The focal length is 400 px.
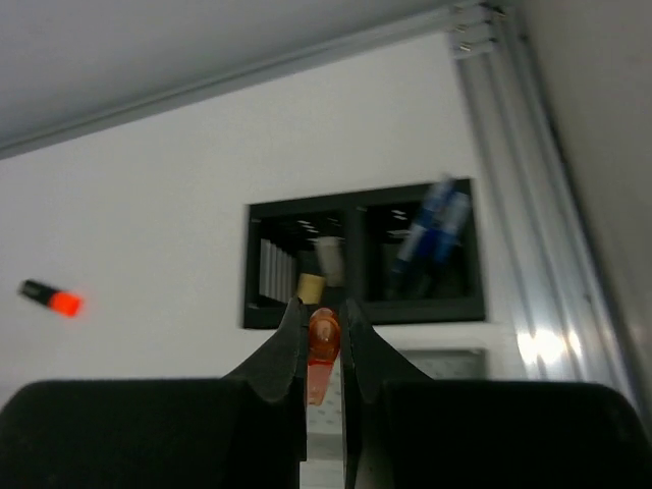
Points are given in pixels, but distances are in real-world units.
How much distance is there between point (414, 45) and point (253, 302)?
38.9 centimetres

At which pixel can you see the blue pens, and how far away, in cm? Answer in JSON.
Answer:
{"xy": [433, 224], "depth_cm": 30.9}

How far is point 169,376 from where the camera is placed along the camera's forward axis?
18.28 inches

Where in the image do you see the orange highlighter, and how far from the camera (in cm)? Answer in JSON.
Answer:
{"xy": [323, 351], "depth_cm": 12.8}

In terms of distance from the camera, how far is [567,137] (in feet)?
1.404

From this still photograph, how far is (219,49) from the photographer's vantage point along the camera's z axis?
1.849 ft

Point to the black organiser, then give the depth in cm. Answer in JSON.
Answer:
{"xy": [357, 196], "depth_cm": 32.1}

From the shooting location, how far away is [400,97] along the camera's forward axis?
487mm

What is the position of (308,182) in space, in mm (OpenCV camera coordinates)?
(-31, -81, 488)

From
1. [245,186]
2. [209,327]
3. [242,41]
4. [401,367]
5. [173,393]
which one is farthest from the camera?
[242,41]

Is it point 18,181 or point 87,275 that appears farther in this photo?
point 18,181

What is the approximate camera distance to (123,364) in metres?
0.486

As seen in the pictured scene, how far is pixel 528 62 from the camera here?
48.2cm

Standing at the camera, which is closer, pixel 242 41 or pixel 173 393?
pixel 173 393

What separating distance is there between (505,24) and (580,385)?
1.936 ft

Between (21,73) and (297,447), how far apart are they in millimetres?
720

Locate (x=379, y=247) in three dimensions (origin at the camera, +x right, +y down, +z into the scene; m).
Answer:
(0.045, -0.002, 0.395)

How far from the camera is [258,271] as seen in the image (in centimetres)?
33.5

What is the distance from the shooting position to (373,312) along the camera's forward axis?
291mm

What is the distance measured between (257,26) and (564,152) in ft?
1.375
